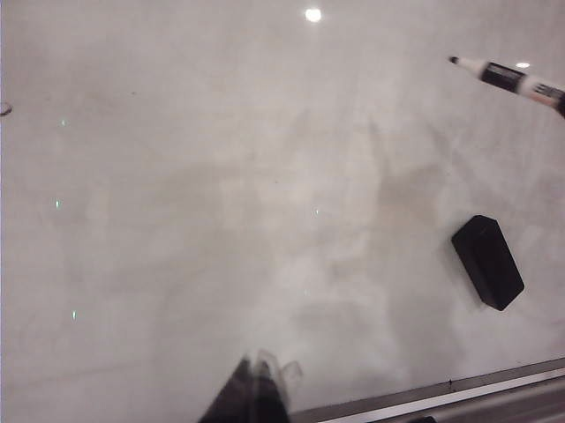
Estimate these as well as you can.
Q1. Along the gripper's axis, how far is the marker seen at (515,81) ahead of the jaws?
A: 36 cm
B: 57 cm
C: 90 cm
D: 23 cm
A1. D

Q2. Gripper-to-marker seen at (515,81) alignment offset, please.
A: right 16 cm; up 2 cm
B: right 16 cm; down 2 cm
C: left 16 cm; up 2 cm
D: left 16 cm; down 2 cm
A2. A

